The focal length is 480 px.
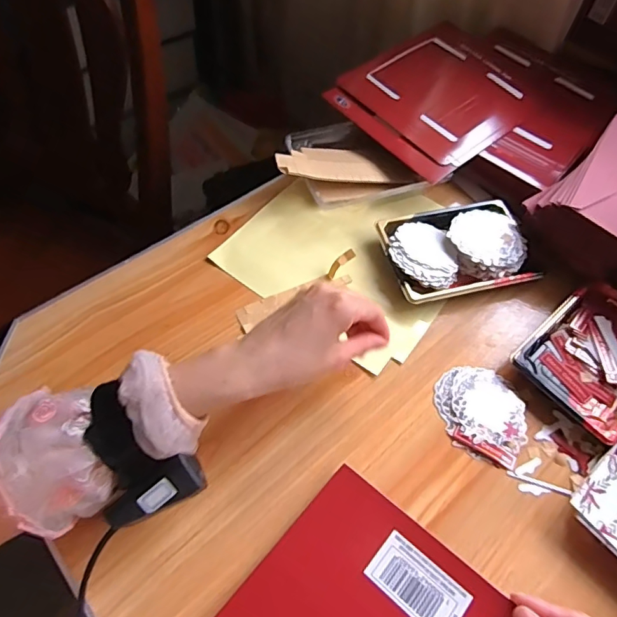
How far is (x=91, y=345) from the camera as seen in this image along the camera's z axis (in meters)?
0.47

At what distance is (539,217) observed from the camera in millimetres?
518

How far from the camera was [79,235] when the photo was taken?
104.1 centimetres

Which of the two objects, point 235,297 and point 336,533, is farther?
point 235,297

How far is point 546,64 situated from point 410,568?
0.70 metres

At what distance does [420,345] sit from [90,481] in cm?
31.9

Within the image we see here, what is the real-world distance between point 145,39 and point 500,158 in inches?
18.79

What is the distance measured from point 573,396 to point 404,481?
0.20 metres

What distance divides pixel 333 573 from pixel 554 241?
0.39 metres

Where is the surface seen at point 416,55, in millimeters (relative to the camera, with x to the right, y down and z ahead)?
(151, -351, 669)

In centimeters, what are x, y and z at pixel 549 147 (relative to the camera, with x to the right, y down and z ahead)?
(30.2, -20.2, 60.2)

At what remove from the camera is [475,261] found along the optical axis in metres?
0.52

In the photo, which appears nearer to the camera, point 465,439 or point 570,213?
point 465,439

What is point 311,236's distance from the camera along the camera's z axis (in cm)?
54.9

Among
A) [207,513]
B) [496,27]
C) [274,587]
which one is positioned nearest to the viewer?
[274,587]

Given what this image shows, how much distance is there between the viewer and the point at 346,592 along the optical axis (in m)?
0.35

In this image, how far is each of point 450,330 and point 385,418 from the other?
0.402 feet

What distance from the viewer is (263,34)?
44.42 inches

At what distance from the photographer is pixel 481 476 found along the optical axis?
42.7 cm

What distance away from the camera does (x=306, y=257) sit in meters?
0.53

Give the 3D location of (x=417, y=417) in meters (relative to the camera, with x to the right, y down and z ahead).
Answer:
(0.103, 0.103, 0.451)

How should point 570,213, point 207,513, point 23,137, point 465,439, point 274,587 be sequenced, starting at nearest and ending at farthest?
point 274,587
point 207,513
point 465,439
point 570,213
point 23,137

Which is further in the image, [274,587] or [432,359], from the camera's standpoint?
[432,359]
